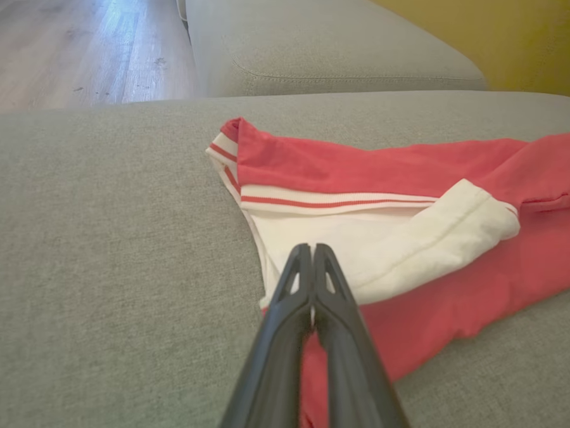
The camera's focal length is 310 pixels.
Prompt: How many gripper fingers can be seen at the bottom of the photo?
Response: Two fingers

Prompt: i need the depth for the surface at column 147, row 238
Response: Approximately 6.9 in

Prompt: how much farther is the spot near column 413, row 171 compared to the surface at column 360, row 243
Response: Approximately 1.9 in

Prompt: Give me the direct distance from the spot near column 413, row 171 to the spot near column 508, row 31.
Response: Approximately 26.0 in

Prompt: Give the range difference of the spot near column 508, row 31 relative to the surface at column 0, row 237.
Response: Approximately 17.2 in

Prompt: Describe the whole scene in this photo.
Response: A red and white piece of fabric with striped edging lies loosely folded on a grey upholstered surface, with a dark two-fingered gripper reaching in from the bottom. Behind it are another light grey padded section, a yellow area at the top right and a wood-look floor at the top left.

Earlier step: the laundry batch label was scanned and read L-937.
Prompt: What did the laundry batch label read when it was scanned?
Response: The laundry batch label read L-937.

